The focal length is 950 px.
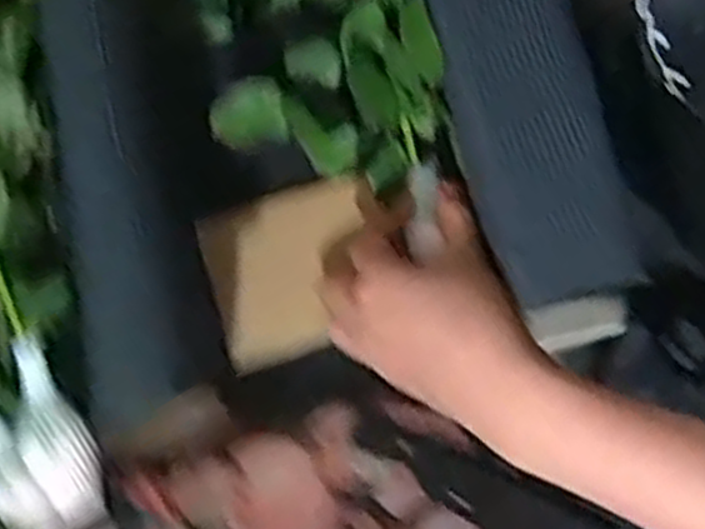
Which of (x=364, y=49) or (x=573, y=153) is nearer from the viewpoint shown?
(x=573, y=153)

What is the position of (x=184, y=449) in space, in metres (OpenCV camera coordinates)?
(-0.089, 0.101, 0.558)

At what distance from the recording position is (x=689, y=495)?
0.39m

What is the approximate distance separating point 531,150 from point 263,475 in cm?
25.3

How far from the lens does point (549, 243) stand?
40.2cm

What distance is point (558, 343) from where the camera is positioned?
550 millimetres

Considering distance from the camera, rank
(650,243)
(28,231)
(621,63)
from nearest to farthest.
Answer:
1. (650,243)
2. (621,63)
3. (28,231)

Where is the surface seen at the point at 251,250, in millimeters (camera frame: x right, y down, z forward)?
(-52, -8, 530)

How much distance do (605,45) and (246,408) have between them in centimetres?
28.1

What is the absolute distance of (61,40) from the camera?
0.57 meters

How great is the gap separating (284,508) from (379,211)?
0.566 feet

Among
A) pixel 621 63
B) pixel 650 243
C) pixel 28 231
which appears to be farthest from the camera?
pixel 28 231

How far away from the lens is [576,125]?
410 millimetres

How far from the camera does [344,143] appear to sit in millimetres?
523

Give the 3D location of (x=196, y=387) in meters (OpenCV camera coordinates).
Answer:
(-0.084, 0.067, 0.563)

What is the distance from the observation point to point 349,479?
55.6 centimetres

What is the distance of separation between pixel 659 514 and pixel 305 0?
1.157 feet

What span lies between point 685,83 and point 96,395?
37.3cm

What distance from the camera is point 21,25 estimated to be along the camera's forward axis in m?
0.55

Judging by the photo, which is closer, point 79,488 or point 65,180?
point 79,488

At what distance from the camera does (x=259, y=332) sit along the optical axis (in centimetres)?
52.7

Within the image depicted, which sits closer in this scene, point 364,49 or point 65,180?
point 364,49

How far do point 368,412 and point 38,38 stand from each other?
0.922ft
